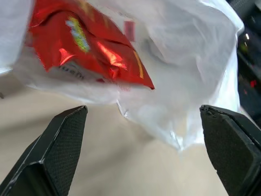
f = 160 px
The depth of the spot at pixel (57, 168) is 6.2cm.
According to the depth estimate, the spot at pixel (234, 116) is 7.5cm from the camera.
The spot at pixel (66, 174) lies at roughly 6.9cm from the camera.
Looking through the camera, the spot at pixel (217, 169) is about 7.9cm away.
